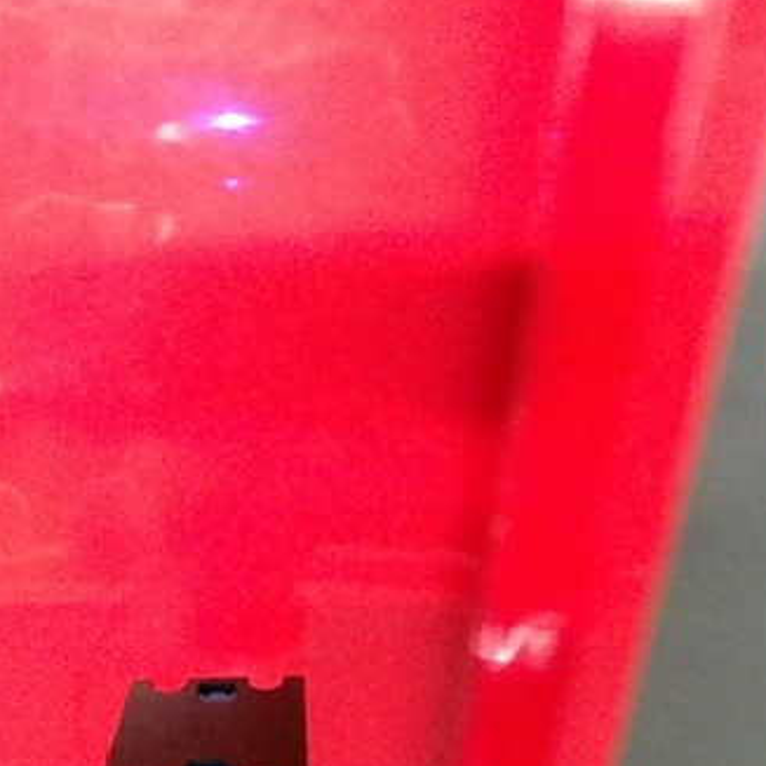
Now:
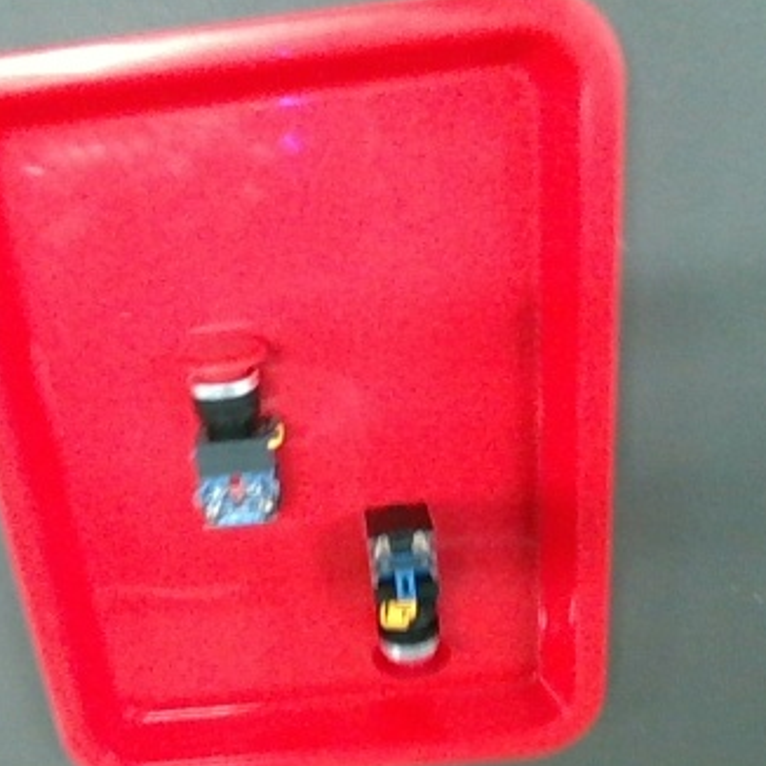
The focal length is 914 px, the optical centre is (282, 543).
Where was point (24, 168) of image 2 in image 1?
out of view
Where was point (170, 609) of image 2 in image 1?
out of view
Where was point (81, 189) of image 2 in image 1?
out of view
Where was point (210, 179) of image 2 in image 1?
out of view
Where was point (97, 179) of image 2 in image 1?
out of view
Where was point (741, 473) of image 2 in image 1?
out of view
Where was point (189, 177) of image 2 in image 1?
out of view
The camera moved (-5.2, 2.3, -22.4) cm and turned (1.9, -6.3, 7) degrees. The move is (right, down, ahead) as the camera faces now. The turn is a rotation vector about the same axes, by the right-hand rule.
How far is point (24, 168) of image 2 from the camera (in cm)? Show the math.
Match in image 1: out of view, so can't triangulate
Depth ≈ 36.4 cm
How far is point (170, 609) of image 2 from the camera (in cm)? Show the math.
Match in image 1: out of view, so can't triangulate
Depth ≈ 44.6 cm
